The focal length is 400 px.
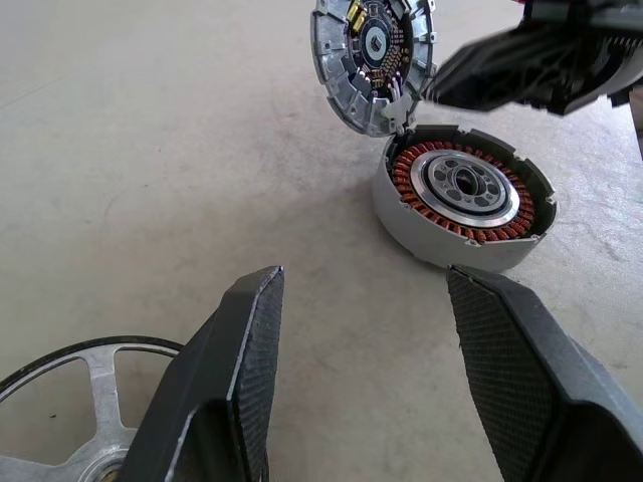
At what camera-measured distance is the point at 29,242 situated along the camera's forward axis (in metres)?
0.176

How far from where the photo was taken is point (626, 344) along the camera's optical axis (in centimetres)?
18.9

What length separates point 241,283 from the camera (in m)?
0.088

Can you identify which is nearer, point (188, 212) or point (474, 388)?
point (474, 388)

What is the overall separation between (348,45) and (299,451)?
0.173 meters

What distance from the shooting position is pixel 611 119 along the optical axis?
13.10 inches

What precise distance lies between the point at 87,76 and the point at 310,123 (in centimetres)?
15.5

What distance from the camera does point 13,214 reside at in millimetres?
185

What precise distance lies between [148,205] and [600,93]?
9.47 inches

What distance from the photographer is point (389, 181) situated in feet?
0.640

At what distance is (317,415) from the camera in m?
0.147

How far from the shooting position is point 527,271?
0.693 ft

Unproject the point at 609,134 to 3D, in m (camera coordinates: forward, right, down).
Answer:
(0.318, 0.233, -0.088)

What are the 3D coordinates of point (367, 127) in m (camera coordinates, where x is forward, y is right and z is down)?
(0.200, 0.023, -0.058)

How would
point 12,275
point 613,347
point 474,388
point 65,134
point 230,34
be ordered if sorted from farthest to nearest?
point 230,34 > point 65,134 > point 613,347 > point 12,275 > point 474,388

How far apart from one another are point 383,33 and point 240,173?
0.346ft

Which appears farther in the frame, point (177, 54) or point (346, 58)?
point (177, 54)

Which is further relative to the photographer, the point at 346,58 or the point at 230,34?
the point at 230,34

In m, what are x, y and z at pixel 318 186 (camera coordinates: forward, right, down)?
(0.230, -0.002, -0.032)

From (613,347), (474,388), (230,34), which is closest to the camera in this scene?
(474,388)

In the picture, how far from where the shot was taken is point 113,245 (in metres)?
0.182

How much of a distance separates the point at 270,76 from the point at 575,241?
0.238m

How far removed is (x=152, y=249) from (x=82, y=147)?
89 millimetres
